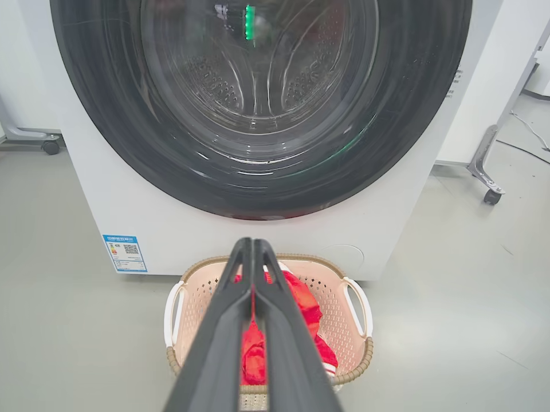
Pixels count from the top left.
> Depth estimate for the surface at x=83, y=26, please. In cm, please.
28.5 centimeters
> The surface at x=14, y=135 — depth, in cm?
82.1 centimeters
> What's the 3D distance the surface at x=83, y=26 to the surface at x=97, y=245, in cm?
52.9 centimeters
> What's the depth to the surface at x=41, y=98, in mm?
776 millimeters
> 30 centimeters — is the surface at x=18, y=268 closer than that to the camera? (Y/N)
N
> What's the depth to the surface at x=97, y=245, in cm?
66.1 centimeters
